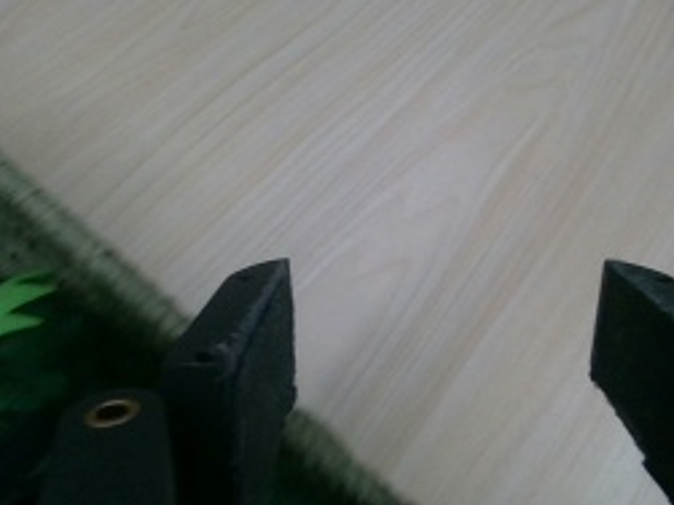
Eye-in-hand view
how far away is the surface at column 664, row 175 from the surface at column 661, row 355 24.4 cm.
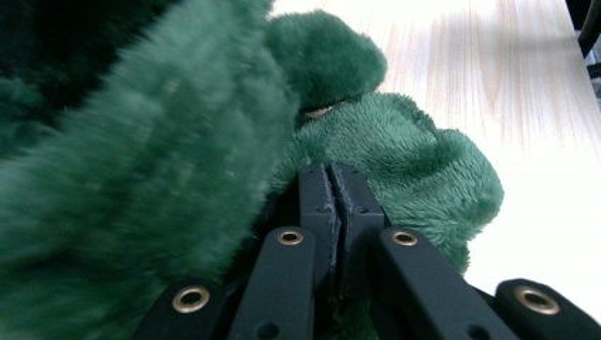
how far away is the surface at column 478, row 89 from the surface at column 581, row 274 10.8 cm.
